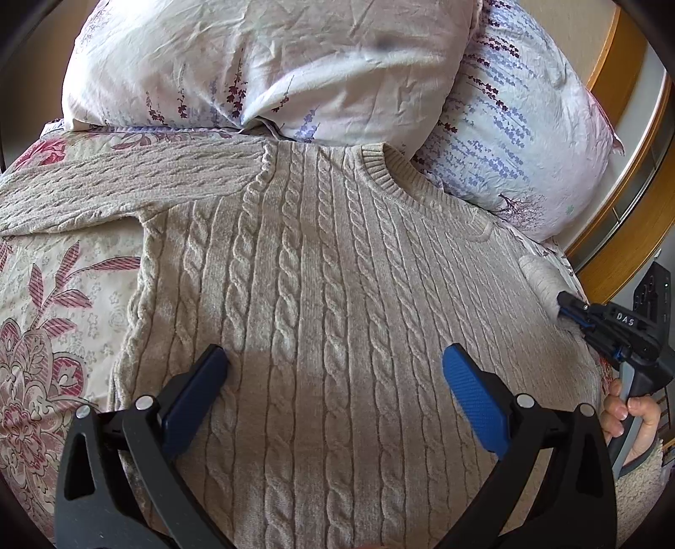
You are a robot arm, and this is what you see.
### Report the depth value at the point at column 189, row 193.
It's 158 mm away.

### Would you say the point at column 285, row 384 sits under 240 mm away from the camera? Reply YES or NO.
YES

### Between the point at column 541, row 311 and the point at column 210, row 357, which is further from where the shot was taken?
Looks like the point at column 541, row 311.

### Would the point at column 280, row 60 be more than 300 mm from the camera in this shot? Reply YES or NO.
NO

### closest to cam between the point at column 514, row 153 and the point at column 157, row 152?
Going with the point at column 157, row 152.

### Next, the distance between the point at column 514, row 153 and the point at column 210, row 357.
Approximately 414 mm.

